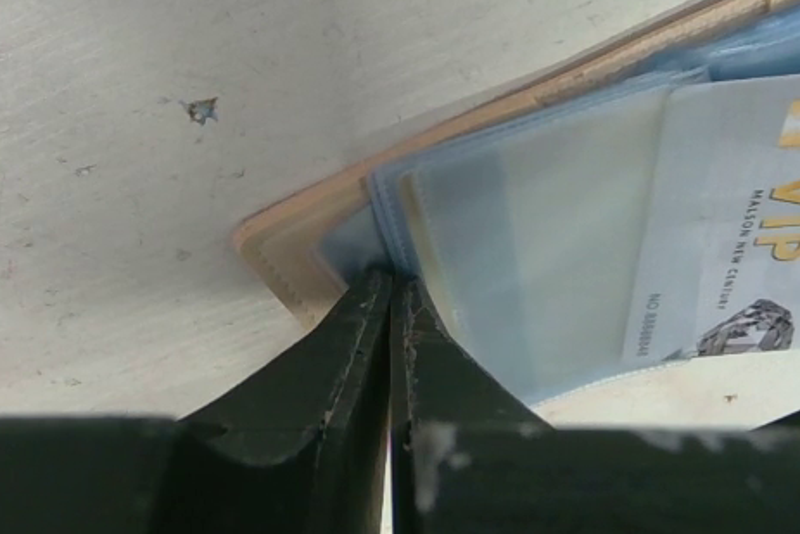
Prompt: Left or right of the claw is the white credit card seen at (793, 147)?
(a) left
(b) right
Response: b

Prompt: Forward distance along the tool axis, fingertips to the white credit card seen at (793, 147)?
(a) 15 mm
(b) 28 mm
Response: a

